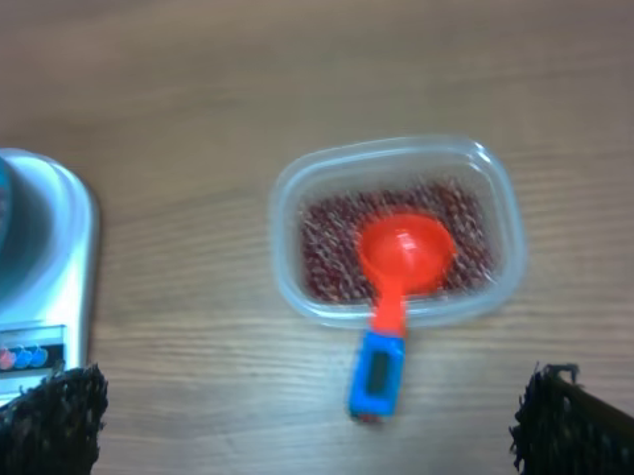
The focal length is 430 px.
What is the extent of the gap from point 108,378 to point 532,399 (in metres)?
0.35

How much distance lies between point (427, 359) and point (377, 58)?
11.12 inches

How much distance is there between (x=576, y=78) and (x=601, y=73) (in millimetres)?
21

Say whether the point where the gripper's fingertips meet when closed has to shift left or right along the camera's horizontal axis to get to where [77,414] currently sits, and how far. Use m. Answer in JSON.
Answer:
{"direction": "left", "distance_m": 0.048}

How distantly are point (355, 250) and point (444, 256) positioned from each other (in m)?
0.07

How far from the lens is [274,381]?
0.33 meters

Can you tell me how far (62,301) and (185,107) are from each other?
0.705 feet

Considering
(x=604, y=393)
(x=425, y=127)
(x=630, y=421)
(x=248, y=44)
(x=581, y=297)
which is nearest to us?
(x=630, y=421)

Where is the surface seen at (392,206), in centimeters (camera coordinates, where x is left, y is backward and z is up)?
(-5.8, -32.9, 2.4)

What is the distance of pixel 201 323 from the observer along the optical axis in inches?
14.00

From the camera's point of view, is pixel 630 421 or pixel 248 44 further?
pixel 248 44

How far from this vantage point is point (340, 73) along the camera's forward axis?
1.363 feet

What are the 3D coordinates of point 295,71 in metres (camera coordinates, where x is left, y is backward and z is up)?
(0.022, -0.424, 0.165)

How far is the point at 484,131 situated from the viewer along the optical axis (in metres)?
0.37

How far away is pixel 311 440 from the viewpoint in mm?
314

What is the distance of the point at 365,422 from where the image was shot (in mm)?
312

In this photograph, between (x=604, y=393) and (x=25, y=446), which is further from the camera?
(x=604, y=393)

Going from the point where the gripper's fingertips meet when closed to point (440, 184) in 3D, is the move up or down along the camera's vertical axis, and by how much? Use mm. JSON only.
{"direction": "up", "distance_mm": 75}

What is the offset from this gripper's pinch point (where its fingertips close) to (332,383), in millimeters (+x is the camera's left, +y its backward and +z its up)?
(-12, -229, -76)

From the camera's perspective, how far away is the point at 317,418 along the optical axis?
1.041ft

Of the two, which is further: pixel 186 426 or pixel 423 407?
pixel 186 426

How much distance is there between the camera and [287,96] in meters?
0.42

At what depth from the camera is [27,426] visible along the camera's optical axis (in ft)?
0.23

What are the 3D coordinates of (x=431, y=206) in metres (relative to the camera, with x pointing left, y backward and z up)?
(-0.086, -0.322, 0.023)

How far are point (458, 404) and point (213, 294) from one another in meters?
0.21

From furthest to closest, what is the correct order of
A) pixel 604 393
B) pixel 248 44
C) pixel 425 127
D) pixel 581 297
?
pixel 248 44, pixel 425 127, pixel 581 297, pixel 604 393

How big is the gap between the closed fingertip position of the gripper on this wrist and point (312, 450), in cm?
24.7
